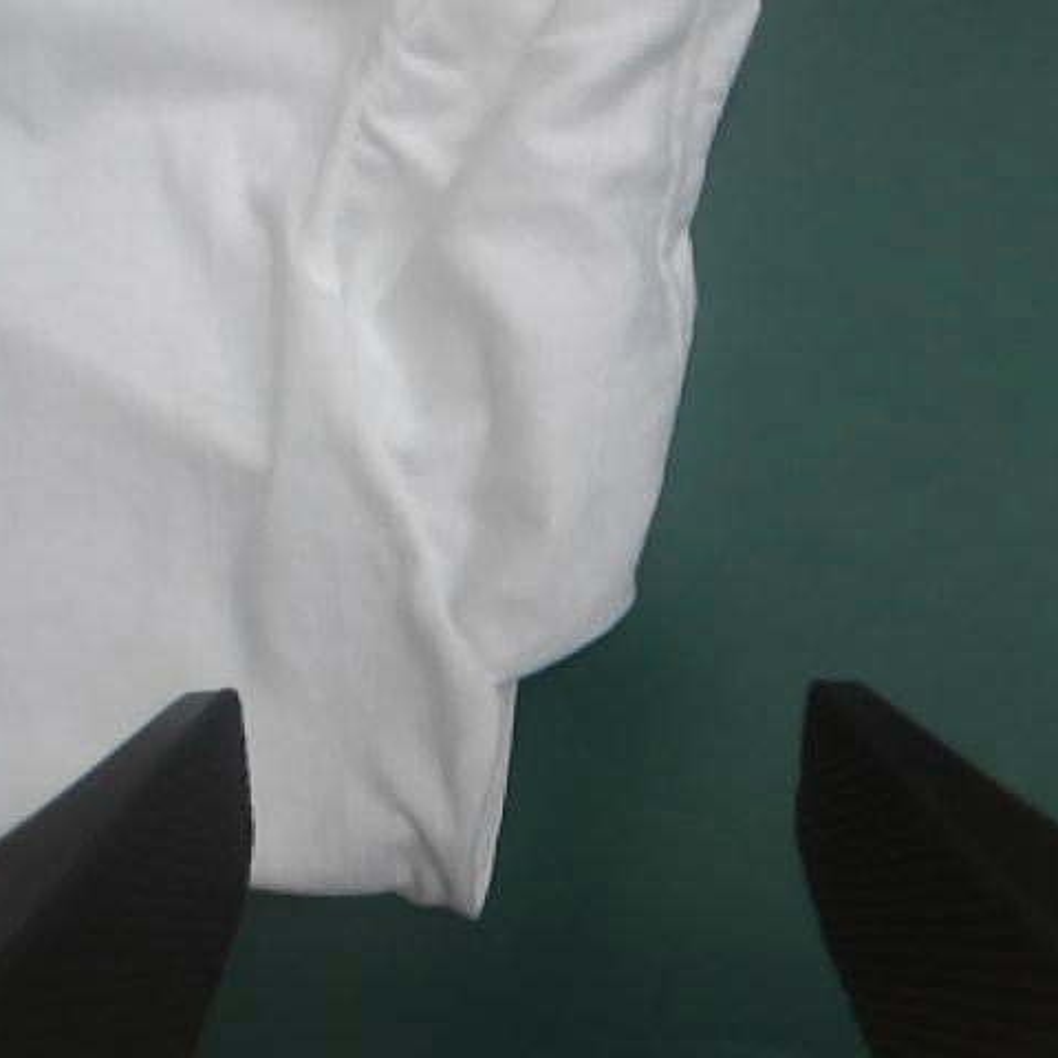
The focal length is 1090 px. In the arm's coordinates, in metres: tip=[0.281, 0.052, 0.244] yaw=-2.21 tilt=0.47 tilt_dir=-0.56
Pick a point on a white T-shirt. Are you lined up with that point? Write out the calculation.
White T-shirt: at (245, 331)
Spot straight below the gripper: (523, 676)
Error right in the picture ≈ -0.076 m
Error up in the picture ≈ 0.087 m
Picture right, in the arm's axes = (cos(yaw), sin(yaw)) = (cos(-2.21), sin(-2.21)) = (-0.597, -0.803)
Picture up, in the arm's axes = (-sin(yaw), cos(yaw)) = (0.803, -0.597)
Move = error right * picture right + error up * picture up = -0.076 * (-0.597, -0.803) + 0.087 * (0.803, -0.597) = (0.115, 0.009) m
New position = tip + move = (0.281, 0.052) + (0.115, 0.009) = (0.396, 0.061) m
Distance to move = sqrt(0.115^2 + 0.009^2) = 0.115 m
Lined up (within 0.02 m)? 0.115 >= 0.02, so no
